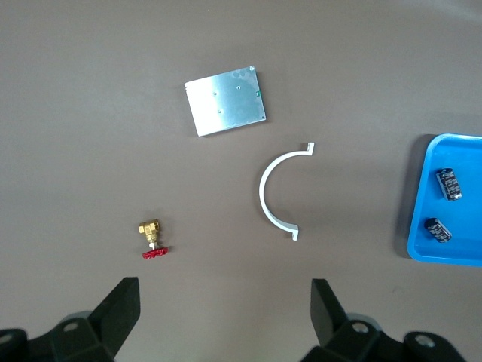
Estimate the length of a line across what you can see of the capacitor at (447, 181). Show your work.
Physical size ≈ 6.7 cm
Edge pixels: (443, 169), (455, 200)
Apparent size = sqrt((455 - 443)^2 + (200 - 169)^2) = 33 px
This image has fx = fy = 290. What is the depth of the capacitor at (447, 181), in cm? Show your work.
Depth = focal length * physical size / apparent size = 290 * 6.7 / 33 = 58.9 cm
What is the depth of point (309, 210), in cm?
60.9
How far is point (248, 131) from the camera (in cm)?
58.1
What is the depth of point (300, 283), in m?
0.638
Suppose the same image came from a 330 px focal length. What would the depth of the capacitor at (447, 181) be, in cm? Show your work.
Depth = focal length * physical size / apparent size = 330 * 6.7 / 33 = 67.0 cm
